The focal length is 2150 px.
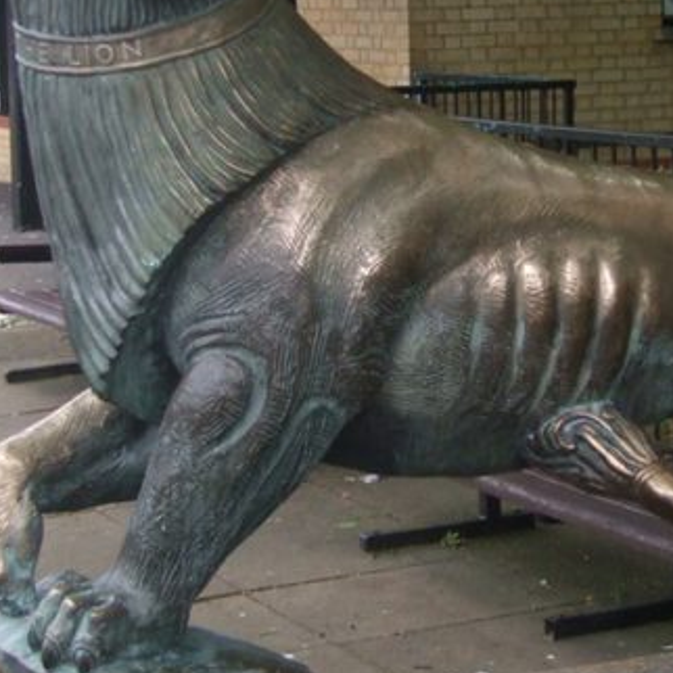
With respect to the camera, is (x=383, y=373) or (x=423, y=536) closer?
(x=383, y=373)

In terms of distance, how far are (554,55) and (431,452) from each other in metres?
12.0

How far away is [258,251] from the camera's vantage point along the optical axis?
312cm

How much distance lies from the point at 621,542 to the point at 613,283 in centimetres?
376

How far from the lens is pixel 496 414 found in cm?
321

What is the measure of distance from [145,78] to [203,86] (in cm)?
8

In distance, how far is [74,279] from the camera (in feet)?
10.6

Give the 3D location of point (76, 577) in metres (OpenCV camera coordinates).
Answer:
(-0.39, 0.36, 3.24)

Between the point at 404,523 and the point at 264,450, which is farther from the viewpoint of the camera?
the point at 404,523

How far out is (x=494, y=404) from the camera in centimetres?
320

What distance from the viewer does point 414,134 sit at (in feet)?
10.7

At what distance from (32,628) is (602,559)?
4641mm

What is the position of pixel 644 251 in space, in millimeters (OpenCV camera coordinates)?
(470, -129, 3260)

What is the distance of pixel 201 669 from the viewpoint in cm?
318

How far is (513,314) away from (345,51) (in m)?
12.2

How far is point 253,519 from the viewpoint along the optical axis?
10.4 ft

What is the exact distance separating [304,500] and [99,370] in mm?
5329

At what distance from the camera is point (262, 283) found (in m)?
3.11

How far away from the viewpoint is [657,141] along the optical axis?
7951 millimetres

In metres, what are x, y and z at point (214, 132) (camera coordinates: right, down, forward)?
(-0.18, -0.29, 3.11)
